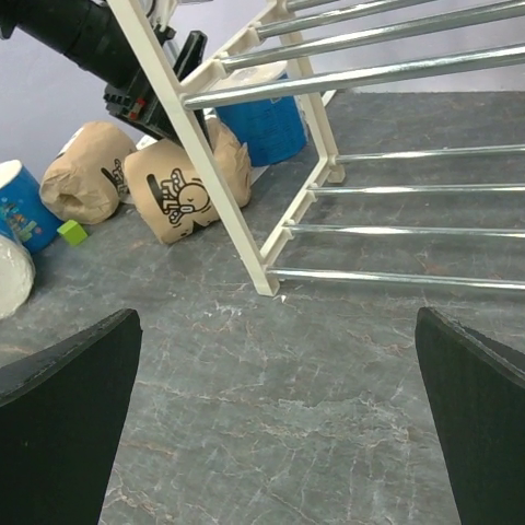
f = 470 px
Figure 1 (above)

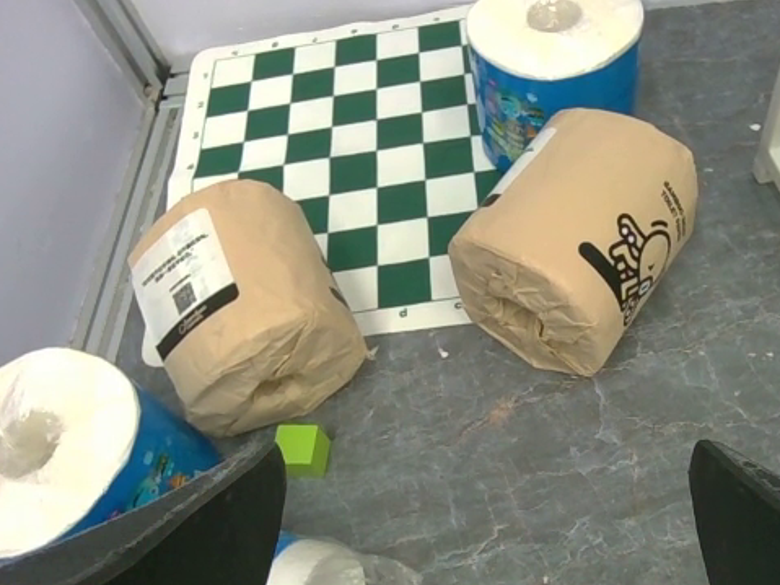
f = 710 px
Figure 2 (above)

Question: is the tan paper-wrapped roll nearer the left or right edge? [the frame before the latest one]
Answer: Left.

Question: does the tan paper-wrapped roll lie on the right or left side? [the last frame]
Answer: Right.

